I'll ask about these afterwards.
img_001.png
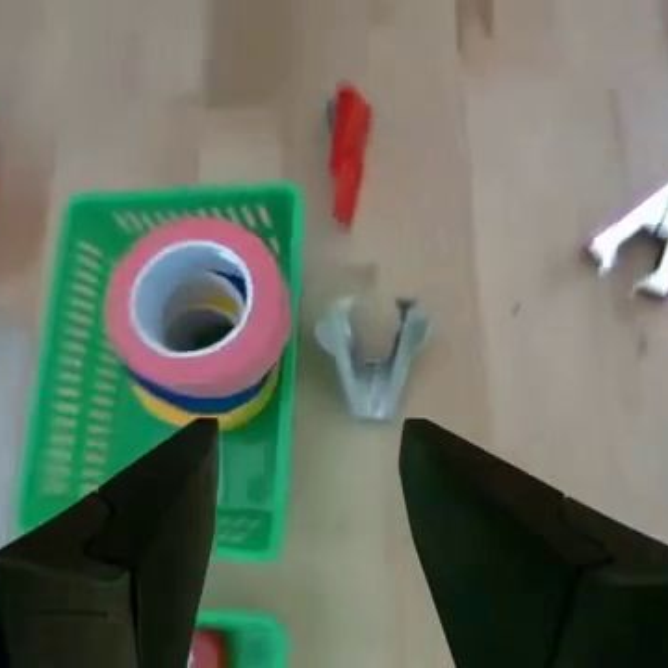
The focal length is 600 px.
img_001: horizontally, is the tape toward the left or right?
left

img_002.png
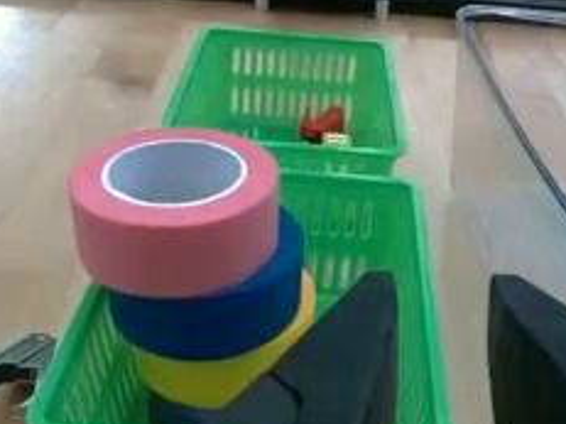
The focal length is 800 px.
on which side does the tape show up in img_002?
left

